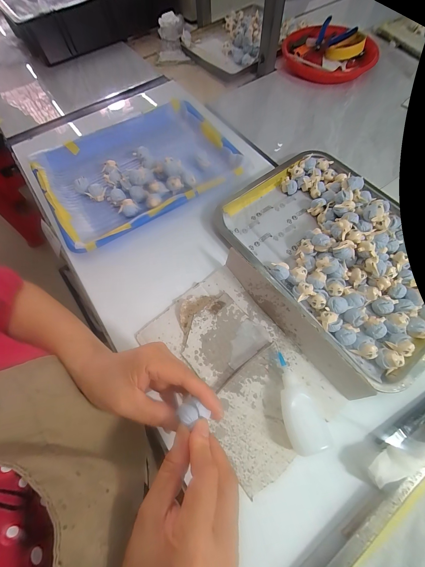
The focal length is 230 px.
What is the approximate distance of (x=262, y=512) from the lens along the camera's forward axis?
0.255 metres

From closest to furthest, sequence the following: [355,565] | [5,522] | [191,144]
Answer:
[5,522] → [355,565] → [191,144]

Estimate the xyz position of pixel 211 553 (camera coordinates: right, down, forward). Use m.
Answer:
(-0.001, 0.160, 0.135)

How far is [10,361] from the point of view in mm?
195

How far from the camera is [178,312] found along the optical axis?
12.58 inches

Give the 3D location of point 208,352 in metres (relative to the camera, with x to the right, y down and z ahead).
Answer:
(-0.006, 0.091, 0.299)

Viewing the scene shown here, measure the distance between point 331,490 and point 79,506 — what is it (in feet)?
0.830

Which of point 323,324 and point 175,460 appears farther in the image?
point 323,324

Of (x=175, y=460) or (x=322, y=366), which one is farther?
(x=322, y=366)

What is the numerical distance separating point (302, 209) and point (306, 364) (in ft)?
0.842

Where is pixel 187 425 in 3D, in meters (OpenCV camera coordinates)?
(-0.021, 0.120, 0.192)

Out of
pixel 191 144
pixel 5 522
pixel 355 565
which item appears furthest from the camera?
pixel 191 144

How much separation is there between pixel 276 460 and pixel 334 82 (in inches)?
30.60

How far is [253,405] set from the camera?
0.277 meters

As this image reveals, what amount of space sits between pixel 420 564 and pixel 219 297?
33.0 cm

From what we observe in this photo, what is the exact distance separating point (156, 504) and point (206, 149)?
49.4 centimetres

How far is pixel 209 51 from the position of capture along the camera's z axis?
0.699 metres

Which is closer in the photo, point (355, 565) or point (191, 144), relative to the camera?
point (355, 565)

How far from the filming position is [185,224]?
0.385m

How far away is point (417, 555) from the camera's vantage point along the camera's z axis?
0.717 feet

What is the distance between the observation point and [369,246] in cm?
31.1

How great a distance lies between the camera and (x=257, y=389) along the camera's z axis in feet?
0.931

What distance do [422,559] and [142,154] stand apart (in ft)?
2.086
